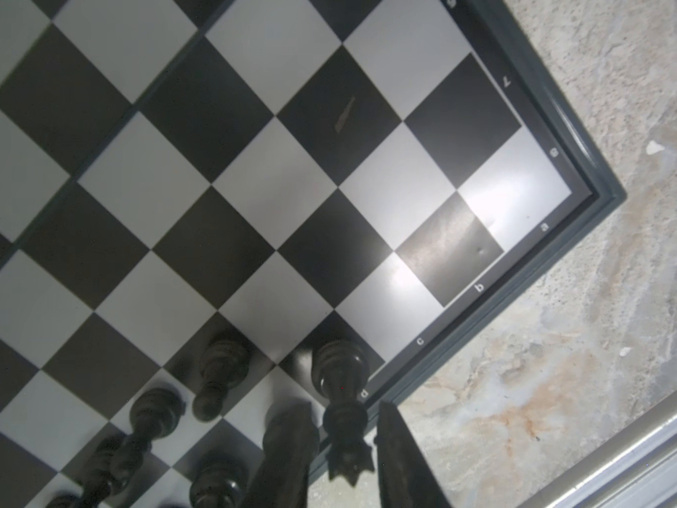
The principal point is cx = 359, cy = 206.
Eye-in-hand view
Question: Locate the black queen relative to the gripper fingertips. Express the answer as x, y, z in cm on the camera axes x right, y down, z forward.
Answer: (-0.1, -0.9, 1.3)

